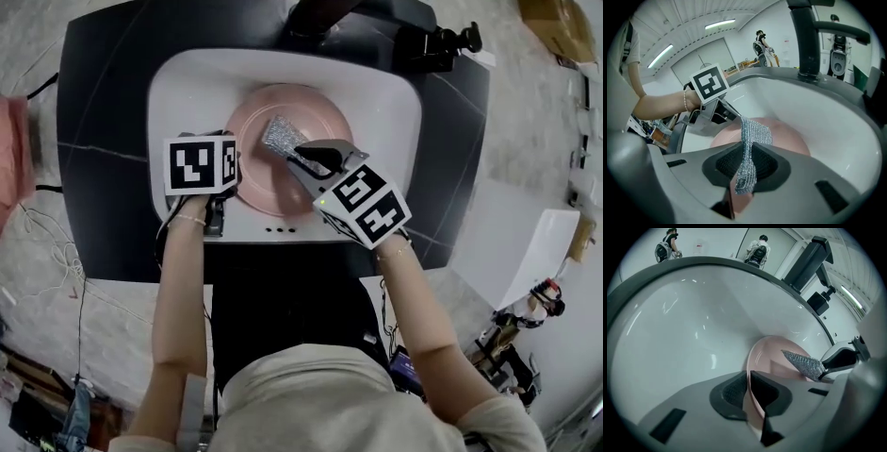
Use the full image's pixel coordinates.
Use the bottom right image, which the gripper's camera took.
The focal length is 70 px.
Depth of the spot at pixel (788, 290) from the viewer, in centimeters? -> 10.5 centimeters or so.
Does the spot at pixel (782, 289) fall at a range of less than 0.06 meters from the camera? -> No.
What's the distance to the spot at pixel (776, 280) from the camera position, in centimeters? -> That's 9.0 centimeters.
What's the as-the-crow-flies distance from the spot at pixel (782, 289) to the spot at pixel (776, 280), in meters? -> Approximately 0.023 meters.
